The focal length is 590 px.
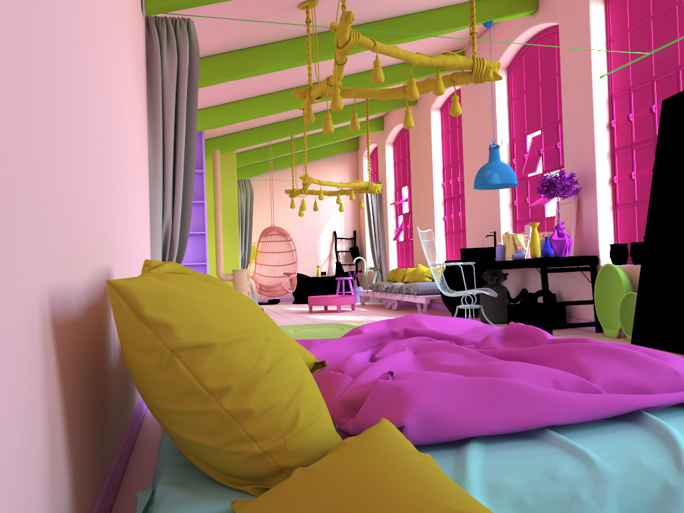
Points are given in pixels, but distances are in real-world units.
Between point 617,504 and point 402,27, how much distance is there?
6.25 metres

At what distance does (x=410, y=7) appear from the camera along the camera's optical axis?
6.62 meters

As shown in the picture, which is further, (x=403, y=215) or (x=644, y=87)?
(x=403, y=215)

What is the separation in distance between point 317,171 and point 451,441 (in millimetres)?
13607

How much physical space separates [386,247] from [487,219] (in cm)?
472

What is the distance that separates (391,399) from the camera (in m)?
1.73

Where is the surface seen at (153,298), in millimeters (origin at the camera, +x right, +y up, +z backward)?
(-419, -78, -1317)

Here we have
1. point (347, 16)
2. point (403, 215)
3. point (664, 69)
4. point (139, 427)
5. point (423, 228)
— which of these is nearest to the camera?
point (139, 427)

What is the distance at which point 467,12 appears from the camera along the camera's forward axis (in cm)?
701

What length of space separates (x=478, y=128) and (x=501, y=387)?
7.58m

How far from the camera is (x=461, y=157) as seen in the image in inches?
390

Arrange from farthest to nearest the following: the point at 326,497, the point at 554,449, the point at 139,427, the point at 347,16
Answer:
the point at 347,16 → the point at 139,427 → the point at 554,449 → the point at 326,497

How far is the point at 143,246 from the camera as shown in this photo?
147 inches

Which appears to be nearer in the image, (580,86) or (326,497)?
(326,497)

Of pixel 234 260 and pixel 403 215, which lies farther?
pixel 403 215

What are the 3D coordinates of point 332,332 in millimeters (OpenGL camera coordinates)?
(-102, -782, -6712)

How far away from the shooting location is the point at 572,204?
6.59 meters

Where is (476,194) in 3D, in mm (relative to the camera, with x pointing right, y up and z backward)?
(2036, 1048, -8962)

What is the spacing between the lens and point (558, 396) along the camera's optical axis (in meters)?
1.84

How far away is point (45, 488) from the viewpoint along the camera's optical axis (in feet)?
3.88

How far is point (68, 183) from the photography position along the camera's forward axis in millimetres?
1497

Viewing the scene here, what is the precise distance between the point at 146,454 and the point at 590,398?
1797 millimetres

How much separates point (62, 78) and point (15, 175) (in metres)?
0.53
